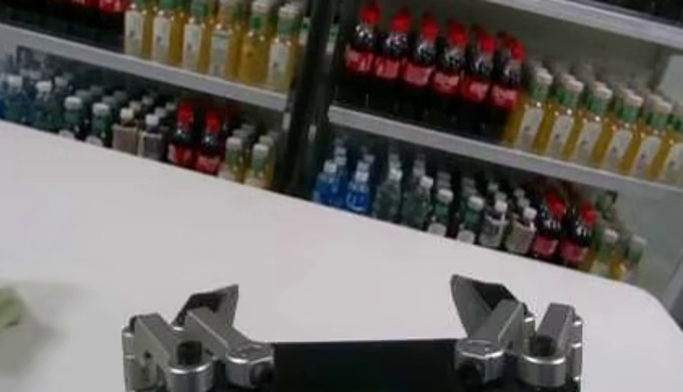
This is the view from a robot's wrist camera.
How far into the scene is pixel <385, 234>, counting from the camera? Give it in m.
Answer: Pixel <385, 234> sits about 0.588 metres away.
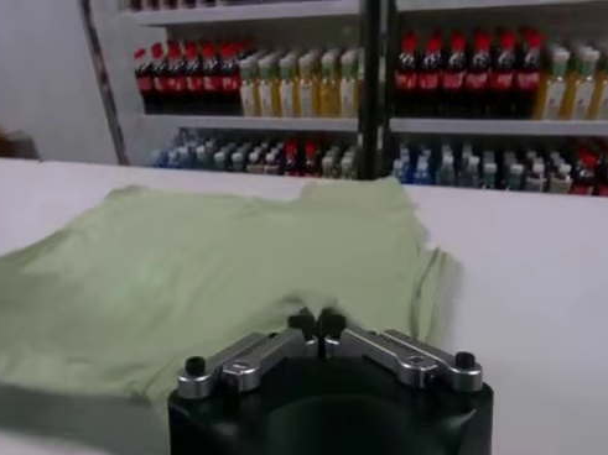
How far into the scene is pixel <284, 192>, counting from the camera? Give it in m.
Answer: Pixel <284, 192> sits about 0.708 metres away.
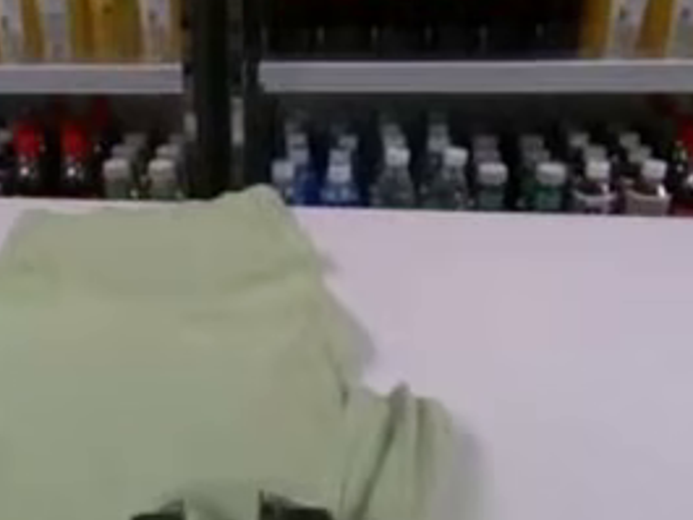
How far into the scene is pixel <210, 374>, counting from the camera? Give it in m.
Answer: Pixel <210, 374> sits about 0.374 metres away.
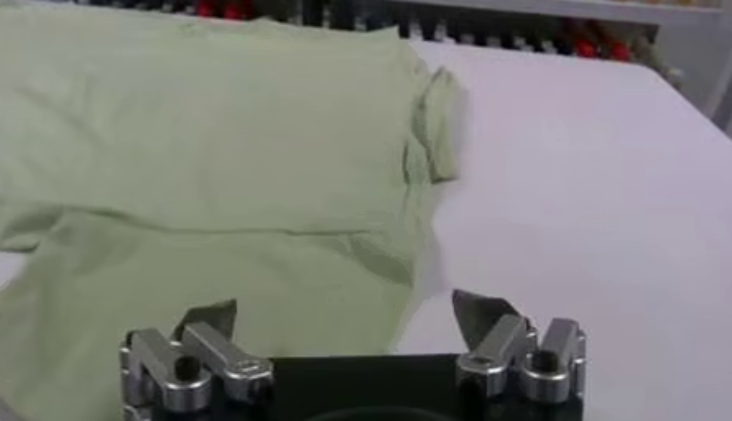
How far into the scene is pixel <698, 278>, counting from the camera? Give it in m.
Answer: Pixel <698, 278> sits about 0.327 metres away.
